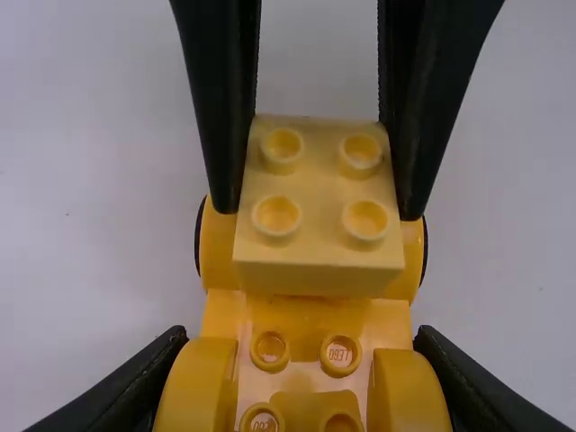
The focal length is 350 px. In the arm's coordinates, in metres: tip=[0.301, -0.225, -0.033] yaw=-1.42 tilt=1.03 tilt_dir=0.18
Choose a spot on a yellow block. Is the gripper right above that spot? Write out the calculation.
Yellow block: at (319, 233)
Going straight down, the gripper lands at: (297, 346)
Gap right in the image ≈ 0.006 m
Gap up in the image ≈ 0.012 m
Image right, in the arm's axes = (cos(yaw), sin(yaw)) = (cos(-1.42), sin(-1.42)) = (0.150, -0.989)
Image up, in the arm's axes = (-sin(yaw), cos(yaw)) = (0.989, 0.150)
Move = gap right × image right + gap up × image up = 0.006 × (0.150, -0.989) + 0.012 × (0.989, 0.150) = (0.013, -0.004) m
Goal = tip + move = (0.301, -0.225) + (0.013, -0.004) = (0.314, -0.229) m
Distance to move = √(0.013² + (-0.004)²) = 0.014 m
Lined up (within 0.02 m)? 0.014 < 0.02, so yes
